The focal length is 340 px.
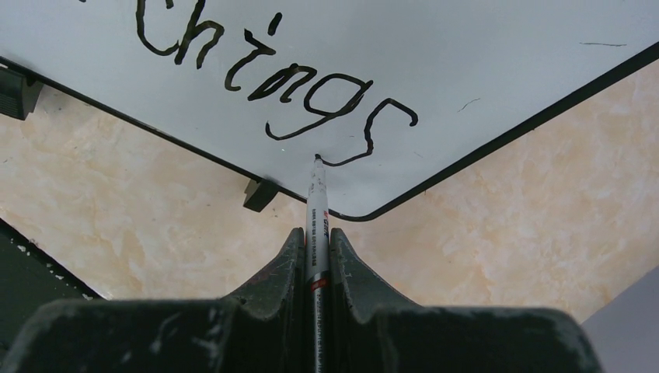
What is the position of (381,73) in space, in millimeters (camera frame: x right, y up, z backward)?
(21, 46, -135)

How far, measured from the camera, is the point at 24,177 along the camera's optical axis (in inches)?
8.37

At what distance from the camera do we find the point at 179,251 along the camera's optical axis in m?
0.251

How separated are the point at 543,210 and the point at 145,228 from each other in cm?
35.4

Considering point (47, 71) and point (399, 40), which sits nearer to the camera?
point (399, 40)

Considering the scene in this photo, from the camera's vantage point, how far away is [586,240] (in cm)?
35.5

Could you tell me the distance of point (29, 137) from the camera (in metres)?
0.207

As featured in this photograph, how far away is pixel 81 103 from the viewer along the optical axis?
0.209 m

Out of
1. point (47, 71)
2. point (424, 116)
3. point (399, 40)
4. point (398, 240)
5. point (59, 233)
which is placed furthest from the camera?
point (398, 240)

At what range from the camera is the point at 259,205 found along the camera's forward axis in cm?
22.7

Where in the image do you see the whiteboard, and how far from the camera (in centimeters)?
(482,47), 11.7 centimeters

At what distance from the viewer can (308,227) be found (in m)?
0.137

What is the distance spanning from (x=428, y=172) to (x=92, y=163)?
0.703 feet

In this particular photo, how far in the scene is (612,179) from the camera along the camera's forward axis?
338mm

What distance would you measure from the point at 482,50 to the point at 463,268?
0.254 m

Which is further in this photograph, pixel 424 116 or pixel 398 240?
pixel 398 240

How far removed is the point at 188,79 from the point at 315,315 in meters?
0.127

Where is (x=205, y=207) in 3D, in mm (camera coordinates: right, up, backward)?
(-91, -13, -247)

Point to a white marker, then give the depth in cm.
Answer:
[316, 198], 15.5 cm
